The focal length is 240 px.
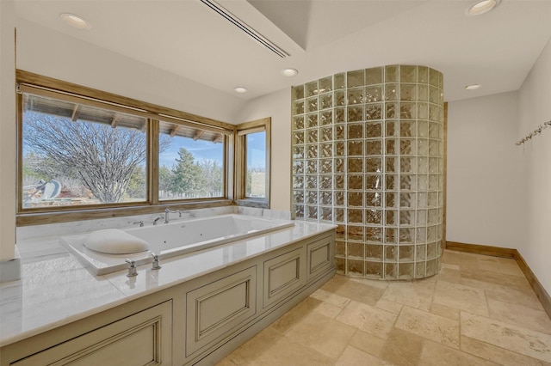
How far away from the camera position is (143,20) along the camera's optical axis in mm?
1812

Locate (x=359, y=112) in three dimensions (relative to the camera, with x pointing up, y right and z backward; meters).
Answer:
(0.78, 0.94, -2.71)

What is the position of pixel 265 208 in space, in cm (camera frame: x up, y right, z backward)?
(-36, -14, -342)

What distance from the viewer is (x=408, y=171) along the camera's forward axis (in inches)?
102

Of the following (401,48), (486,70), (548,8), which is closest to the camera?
(548,8)

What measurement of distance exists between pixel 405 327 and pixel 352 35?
7.67 feet

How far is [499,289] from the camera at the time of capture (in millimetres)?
2443

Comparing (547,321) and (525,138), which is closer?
(547,321)

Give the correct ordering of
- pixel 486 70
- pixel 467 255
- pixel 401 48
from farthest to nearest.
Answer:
pixel 467 255, pixel 486 70, pixel 401 48

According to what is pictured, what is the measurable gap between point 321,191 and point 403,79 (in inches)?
58.7

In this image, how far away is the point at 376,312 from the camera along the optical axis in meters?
2.02

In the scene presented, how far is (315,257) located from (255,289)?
2.97ft

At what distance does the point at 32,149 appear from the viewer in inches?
83.4

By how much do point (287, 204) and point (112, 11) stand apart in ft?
8.18

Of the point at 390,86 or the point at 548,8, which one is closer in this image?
the point at 548,8

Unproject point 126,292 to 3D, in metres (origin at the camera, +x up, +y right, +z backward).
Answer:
(-0.50, -0.67, -1.10)

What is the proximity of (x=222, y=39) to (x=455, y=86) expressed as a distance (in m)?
2.96

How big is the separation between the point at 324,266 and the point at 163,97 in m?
2.63

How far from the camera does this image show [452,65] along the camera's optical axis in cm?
255

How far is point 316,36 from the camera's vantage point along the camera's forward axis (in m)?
2.05

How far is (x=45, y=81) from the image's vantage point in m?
2.04

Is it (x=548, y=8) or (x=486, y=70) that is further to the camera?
(x=486, y=70)

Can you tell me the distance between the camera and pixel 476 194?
3533 mm
